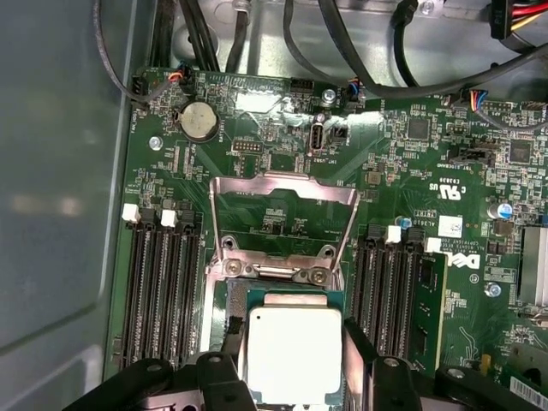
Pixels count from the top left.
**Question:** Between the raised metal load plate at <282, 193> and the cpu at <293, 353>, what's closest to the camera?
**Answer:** The cpu

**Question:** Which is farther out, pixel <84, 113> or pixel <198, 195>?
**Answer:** Pixel <198, 195>

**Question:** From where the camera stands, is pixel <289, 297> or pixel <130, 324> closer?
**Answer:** Pixel <289, 297>

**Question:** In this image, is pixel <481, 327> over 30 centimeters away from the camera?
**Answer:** No

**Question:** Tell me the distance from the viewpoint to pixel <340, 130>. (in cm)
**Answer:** 18.5 centimeters

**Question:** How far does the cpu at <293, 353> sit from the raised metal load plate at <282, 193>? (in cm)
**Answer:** 8.3 centimeters

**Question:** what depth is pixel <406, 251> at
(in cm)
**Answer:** 17.8 centimeters

